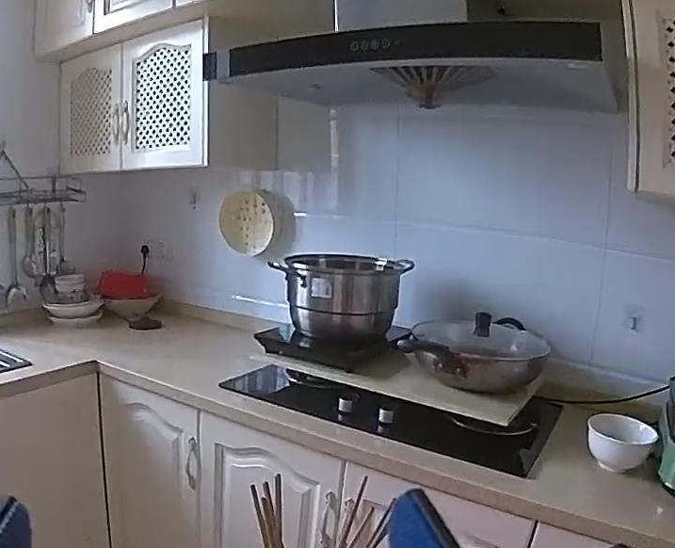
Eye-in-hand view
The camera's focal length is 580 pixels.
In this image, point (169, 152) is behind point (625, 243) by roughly 0.32 m.
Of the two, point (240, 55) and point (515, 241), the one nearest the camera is point (240, 55).
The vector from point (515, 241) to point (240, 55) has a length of 0.81 m.
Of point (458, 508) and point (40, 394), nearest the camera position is point (458, 508).
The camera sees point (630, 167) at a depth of 1.00 m.
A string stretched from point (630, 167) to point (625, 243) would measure 0.36 m.
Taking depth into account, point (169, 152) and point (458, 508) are 1.24 m apart.
